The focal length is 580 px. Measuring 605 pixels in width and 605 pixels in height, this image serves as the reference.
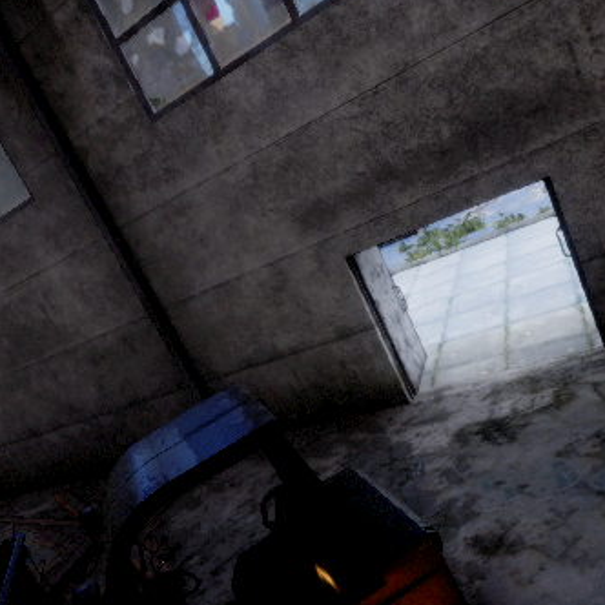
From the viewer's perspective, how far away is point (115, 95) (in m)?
7.59

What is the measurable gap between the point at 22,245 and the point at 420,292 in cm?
786

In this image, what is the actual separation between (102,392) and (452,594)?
7426 mm

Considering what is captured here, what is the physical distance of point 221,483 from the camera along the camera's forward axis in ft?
26.9

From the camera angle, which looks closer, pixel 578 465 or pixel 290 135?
pixel 578 465

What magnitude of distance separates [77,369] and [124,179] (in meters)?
3.59

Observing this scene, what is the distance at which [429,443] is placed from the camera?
6946 millimetres

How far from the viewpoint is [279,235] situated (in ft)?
25.2

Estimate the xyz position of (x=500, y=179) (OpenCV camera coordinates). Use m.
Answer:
(2.08, -1.30, 6.73)

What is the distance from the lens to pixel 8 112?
320 inches

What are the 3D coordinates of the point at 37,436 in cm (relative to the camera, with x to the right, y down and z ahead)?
(-518, 262, 1065)

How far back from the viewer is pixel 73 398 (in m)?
9.95

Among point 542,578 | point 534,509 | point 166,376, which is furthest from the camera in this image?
point 166,376

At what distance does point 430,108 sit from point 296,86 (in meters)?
1.53

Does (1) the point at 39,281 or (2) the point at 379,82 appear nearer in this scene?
(2) the point at 379,82

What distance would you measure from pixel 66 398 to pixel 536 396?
24.8 feet

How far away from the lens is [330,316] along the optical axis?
7.91m

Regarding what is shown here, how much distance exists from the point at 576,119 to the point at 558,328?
3169 mm

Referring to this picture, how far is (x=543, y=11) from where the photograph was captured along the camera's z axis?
20.0ft

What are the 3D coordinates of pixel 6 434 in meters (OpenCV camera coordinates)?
(-5.96, 2.66, 10.92)

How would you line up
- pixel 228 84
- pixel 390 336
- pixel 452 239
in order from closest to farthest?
1. pixel 228 84
2. pixel 390 336
3. pixel 452 239

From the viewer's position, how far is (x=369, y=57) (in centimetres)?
663

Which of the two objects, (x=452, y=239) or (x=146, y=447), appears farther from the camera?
(x=452, y=239)
